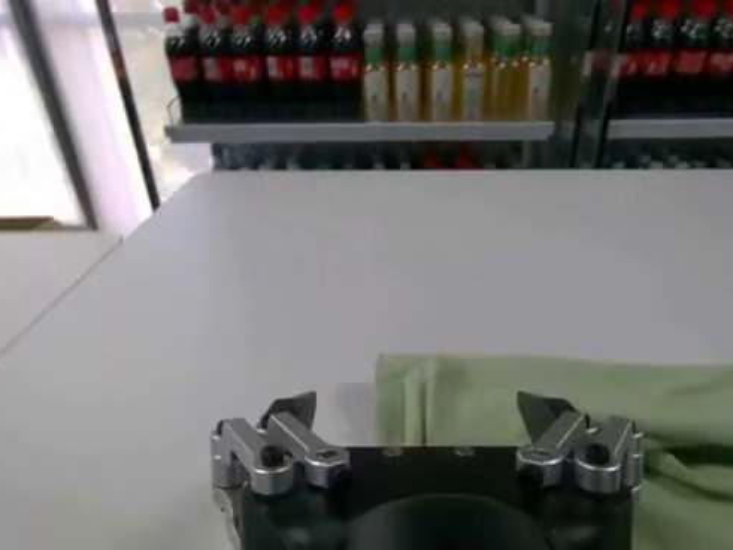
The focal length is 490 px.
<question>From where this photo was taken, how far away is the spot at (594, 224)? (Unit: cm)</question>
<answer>It's roughly 49.6 centimetres from the lens.</answer>
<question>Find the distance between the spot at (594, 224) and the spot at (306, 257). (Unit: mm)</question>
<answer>roughly 294 millimetres</answer>
